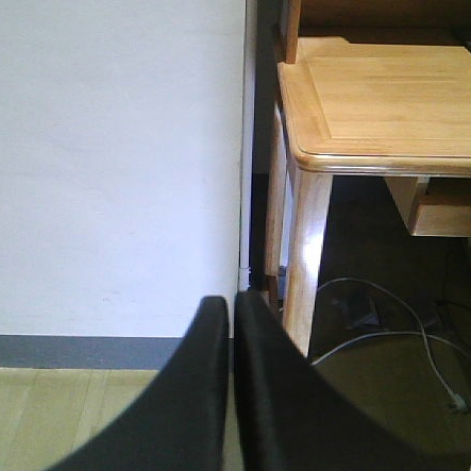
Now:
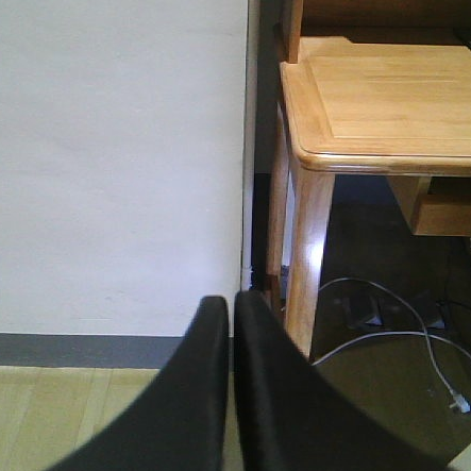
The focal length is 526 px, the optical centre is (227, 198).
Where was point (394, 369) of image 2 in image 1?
[393, 369]
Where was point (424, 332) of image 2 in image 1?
[422, 332]
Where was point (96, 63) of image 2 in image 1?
[93, 63]
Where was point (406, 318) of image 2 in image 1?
[404, 318]
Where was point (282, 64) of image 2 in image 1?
[280, 64]
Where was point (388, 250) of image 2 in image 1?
[386, 250]
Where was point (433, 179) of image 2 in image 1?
[430, 179]
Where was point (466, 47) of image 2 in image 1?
[463, 47]
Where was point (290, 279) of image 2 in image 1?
[288, 279]
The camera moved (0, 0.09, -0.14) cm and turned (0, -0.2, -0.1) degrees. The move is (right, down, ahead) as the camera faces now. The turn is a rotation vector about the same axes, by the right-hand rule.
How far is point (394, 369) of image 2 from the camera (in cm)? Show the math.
In image 1: (393, 369)
Lens distortion: small
With the camera's turn undone = (393, 369) rotated by (0, 0.2, 0.1) degrees = (395, 369)
Parallax in x = 395 - 394 = 1 px, too small to triangulate
Depth ≈ 127.1 cm
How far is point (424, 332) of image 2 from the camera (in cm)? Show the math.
In image 1: (422, 332)
Lens distortion: small
With the camera's turn undone = (422, 332) rotated by (0, 0.2, 0.1) degrees = (424, 333)
Parallax in y = 333 - 332 = 1 px, too small to triangulate
Depth ≈ 136.4 cm
